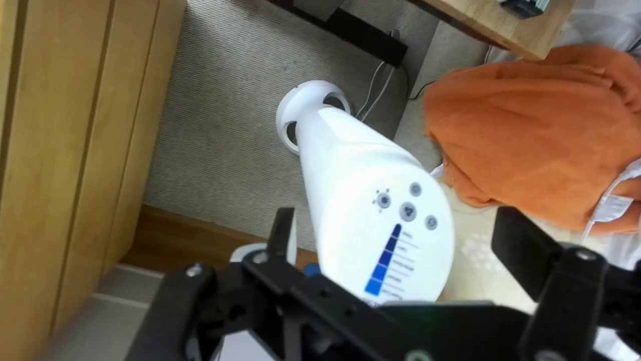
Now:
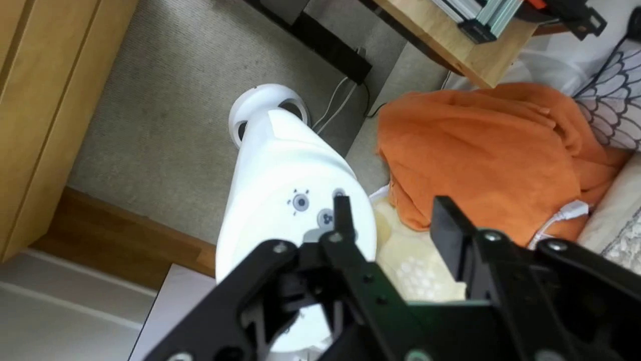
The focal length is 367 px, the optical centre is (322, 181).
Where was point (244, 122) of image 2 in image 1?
[293, 123]
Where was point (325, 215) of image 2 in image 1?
[406, 208]
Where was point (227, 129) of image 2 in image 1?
[275, 131]
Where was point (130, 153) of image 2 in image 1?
[192, 166]
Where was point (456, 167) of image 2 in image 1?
[512, 140]
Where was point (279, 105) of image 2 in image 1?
[324, 101]
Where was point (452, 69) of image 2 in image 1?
[499, 46]
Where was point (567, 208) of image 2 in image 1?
[633, 166]
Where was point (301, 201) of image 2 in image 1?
[384, 199]
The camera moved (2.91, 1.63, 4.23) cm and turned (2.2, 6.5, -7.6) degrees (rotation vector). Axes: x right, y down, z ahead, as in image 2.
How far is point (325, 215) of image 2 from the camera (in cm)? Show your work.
Match in image 1: (406, 208)
Lens distortion: small
With the camera's turn undone = (406, 208) rotated by (-2.2, -6.5, 7.6) degrees = (358, 230)
Shift in x = 358 - 325 = 33 px
Pixels from centre = 358 - 322 = 36 px
Depth = (focal length * move right - pixels from centre * move ahead) / shift = (367 * 2.91 - 36 * 4.23) / 33 = (1067.97 - 152.28) / 33 = 915.69 / 33 = 27.7 cm
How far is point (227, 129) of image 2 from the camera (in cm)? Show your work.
Match in image 1: (275, 131)
Lens distortion: small
With the camera's turn undone = (275, 131) rotated by (-2.2, -6.5, 7.6) degrees = (239, 136)
Shift in x = 239 - 227 = 12 px
Pixels from centre = 239 - 322 = -83 px
Depth = (focal length * move right - pixels from centre * move ahead) / shift = (367 * 2.91 - (-83) * 4.23) / 12 = (1067.97 - (-351.09)) / 12 = 1419.06 / 12 = 118.3 cm
